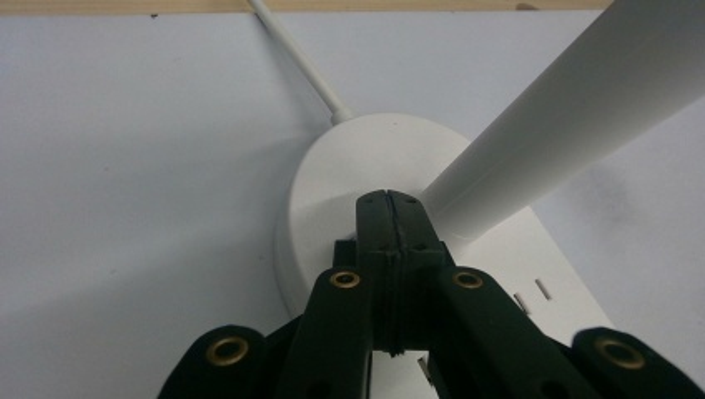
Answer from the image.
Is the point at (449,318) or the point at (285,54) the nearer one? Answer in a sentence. The point at (449,318) is closest.
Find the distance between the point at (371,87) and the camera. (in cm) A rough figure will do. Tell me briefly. Around 19 centimeters.
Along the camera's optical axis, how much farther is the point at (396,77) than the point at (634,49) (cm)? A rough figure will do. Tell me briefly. About 15 centimeters further away.
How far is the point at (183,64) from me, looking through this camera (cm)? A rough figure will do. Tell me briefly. Approximately 16 centimeters.
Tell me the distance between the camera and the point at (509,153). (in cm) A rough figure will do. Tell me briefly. Somewhere near 8 centimeters.
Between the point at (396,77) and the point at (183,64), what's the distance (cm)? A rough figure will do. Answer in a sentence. I get 11 centimeters.
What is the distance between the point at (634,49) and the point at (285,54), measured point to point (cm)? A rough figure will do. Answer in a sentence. I get 16 centimeters.
